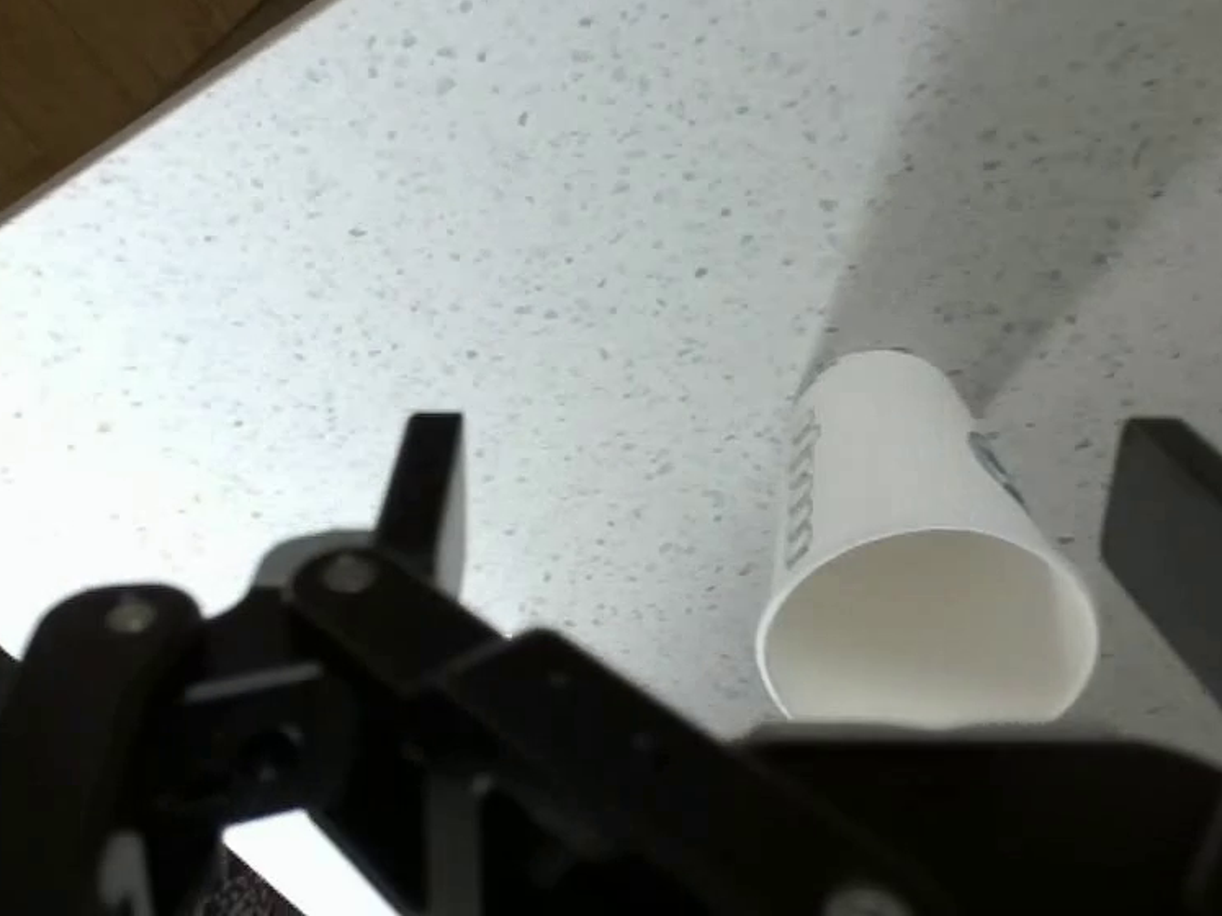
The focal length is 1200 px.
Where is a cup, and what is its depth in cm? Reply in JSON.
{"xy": [925, 632], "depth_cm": 31.2}
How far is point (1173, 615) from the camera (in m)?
0.143
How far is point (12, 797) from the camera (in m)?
0.086
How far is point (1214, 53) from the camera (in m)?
0.298
